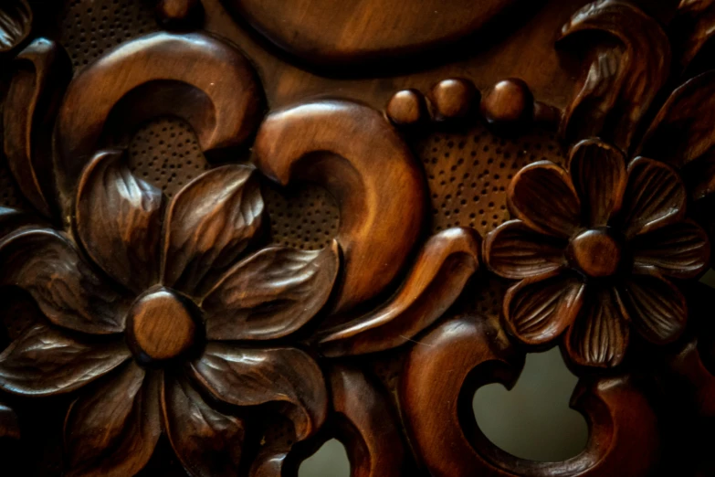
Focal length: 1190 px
The carved swirl located at 352,183 is less than 140 mm from camera, true? Answer in JSON.
=> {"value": false}
I need the actual distance from the carved bead located at 508,102 to the round carved bead located at 161,325, not the on-screen one. Report lengths in mm. Answer in JSON.
=> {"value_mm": 104}
From the camera, how far is the round carved bead located at 161,325, in mm? Answer in JSON.
=> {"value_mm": 300}
